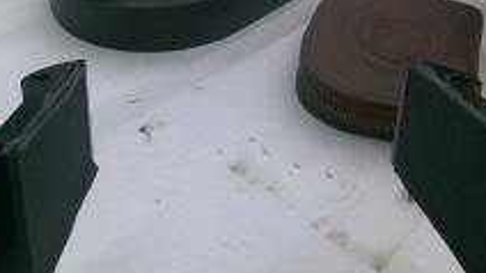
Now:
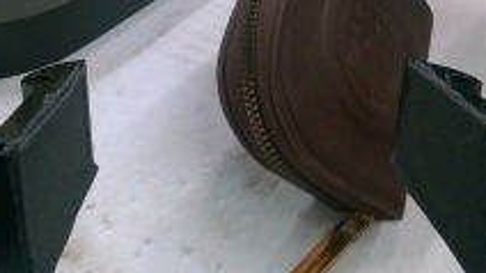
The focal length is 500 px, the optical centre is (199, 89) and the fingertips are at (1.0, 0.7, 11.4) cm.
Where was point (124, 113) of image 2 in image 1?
[276, 79]
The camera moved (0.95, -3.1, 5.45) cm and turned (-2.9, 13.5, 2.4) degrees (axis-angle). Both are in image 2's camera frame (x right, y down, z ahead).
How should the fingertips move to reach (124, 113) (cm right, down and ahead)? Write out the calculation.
Match in image 1: (276, 79)
Lens distortion: small
Corrected for the turn = (276, 79) rotated by (2.9, -13.5, -2.4) degrees = (157, 53)
Disparity in y = 53 − 113 = -60 px
Pixels from centre = 53 − 89 = -36 px
Depth = (focal length × move down − pixels from centre × move ahead) ÷ disparity = (500 × (-3.1) − (-36) × 5.45) ÷ (-60) = (-1550 − (-196.2)) ÷ (-60) = -1353.8 ÷ (-60) = 22.6 cm
Right of the camera = (x − centre x) × depth ÷ focal length = (124 − 199) × 22.6 ÷ 500 = -3.4 cm
Down from the camera = (y − centre y) × depth ÷ focal length = (113 − 89) × 22.6 ÷ 500 = 1.1 cm
Offset = (right, down, depth) − fingertips = (-3.4, 1.1, 22.6) − (1.0, 0.7, 11.4) = (-4.4, 0.4, 11.2) cm
Between the fingers? no
